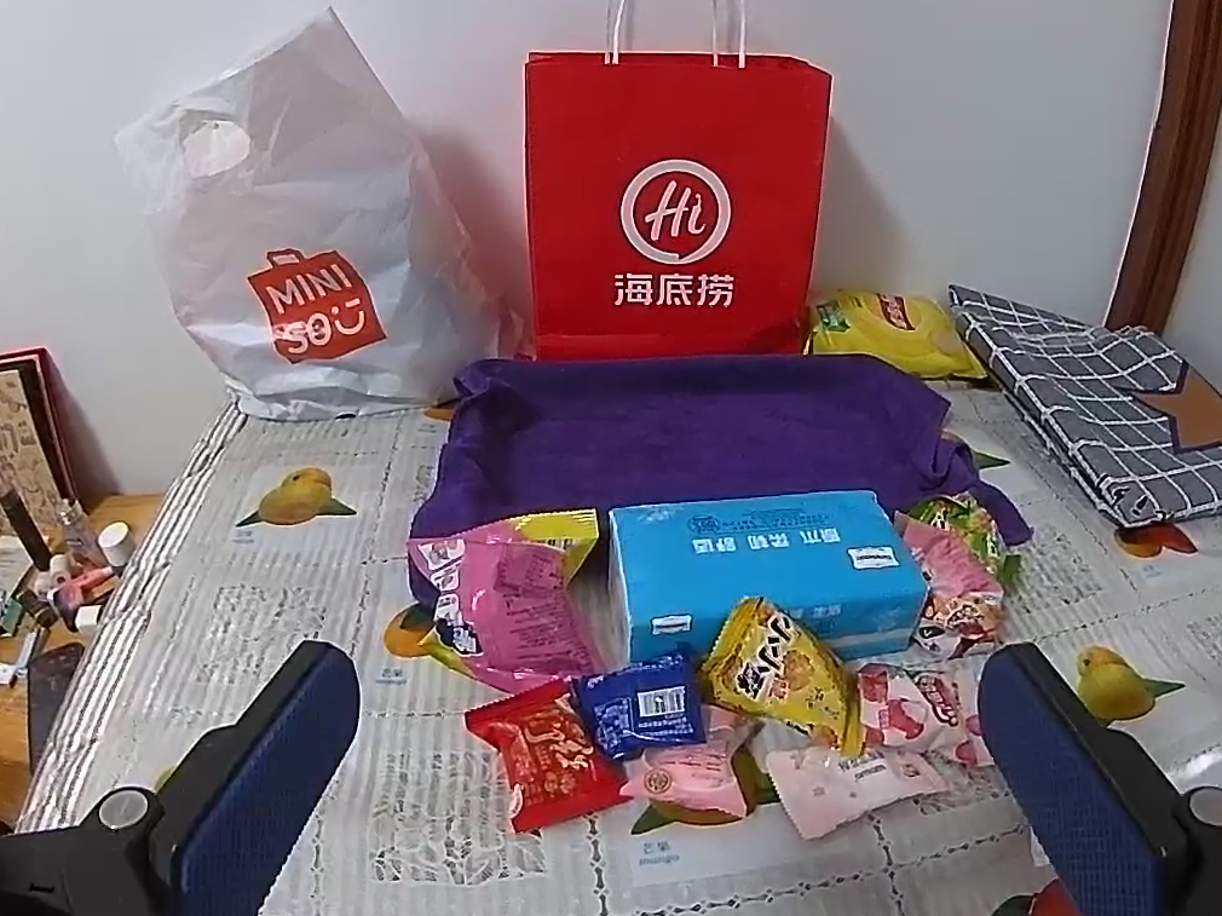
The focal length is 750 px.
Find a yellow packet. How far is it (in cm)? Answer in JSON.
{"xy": [788, 674], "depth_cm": 32.7}
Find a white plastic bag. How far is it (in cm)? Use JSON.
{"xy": [310, 251], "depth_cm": 47.4}
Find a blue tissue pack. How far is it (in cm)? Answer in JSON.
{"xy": [764, 583], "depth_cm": 35.6}
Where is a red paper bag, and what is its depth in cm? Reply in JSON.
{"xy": [679, 202], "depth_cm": 55.0}
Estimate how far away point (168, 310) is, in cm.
62.6
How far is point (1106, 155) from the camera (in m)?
0.68
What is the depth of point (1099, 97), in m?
0.64
